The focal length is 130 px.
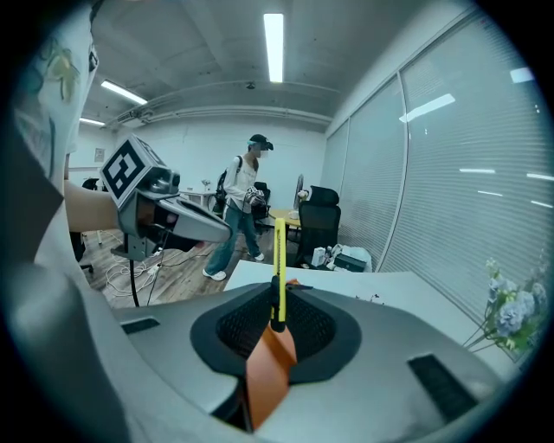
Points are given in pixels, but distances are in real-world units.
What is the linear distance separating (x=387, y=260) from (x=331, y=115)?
3.13 m

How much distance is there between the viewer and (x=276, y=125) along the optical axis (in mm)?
2813

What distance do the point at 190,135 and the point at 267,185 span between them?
102.78 inches

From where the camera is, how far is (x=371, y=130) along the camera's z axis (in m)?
1.11

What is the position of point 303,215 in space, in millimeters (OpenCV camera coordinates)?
(222, -39, 1116)

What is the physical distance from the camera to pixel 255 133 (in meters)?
2.87

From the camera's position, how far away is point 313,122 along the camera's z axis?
8.384ft

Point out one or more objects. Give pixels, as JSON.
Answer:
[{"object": "ceiling strip light", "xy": [273, 48]}]

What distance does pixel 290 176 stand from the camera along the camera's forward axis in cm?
307.9

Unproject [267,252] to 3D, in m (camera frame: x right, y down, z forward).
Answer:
(-0.184, 0.566, 2.204)

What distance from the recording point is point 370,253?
1.05m

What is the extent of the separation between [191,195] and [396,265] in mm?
4024

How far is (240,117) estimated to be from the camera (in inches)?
108.76

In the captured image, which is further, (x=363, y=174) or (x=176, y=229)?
(x=363, y=174)

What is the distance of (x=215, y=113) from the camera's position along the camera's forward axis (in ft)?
8.20

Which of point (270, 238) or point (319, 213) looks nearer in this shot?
point (319, 213)

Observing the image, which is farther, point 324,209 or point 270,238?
point 270,238

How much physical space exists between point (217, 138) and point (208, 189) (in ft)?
4.54
